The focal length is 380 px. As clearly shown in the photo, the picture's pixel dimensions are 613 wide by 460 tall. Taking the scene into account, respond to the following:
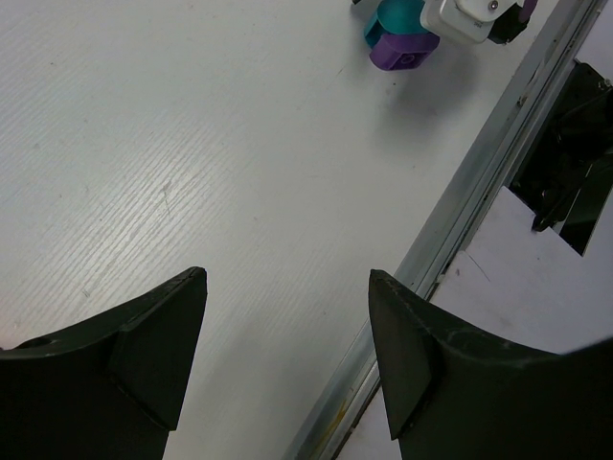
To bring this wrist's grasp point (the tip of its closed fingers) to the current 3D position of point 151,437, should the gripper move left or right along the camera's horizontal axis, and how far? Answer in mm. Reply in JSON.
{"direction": "left", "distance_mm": 33}

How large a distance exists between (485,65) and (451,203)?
0.171 metres

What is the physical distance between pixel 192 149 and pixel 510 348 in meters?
0.298

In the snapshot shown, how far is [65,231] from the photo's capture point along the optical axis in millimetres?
288

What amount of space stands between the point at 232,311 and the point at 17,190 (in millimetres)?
189

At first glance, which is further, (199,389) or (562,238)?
(562,238)

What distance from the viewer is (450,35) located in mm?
248

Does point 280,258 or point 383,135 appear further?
point 383,135

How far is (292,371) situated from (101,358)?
0.862ft

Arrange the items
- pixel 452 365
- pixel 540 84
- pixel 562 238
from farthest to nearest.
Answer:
1. pixel 540 84
2. pixel 562 238
3. pixel 452 365

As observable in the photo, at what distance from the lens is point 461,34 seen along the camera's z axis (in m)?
0.241

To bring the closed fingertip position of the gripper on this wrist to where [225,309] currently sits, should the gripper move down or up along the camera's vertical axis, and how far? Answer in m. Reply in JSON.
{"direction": "down", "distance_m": 0.045}

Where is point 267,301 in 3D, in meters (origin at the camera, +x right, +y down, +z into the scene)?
(-0.027, 0.057, 0.320)

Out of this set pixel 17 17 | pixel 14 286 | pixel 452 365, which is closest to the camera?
pixel 452 365

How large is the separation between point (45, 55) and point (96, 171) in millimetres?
105

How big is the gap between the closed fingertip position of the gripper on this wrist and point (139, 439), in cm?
7.6

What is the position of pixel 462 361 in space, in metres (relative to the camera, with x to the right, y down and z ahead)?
(0.027, 0.021, 0.062)

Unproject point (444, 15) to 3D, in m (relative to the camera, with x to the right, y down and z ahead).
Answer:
(0.091, -0.136, 0.232)

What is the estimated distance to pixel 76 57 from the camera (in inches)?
12.14

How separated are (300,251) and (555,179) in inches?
11.79

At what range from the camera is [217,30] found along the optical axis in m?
0.344

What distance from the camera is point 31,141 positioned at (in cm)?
29.1

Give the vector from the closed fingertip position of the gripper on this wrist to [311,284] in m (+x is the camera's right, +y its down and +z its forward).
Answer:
(0.016, 0.028, 0.183)

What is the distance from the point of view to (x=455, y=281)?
0.363 m

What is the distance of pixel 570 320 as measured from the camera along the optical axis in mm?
394

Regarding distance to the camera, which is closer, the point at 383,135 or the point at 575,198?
the point at 383,135

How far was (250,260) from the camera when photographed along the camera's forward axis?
0.321m
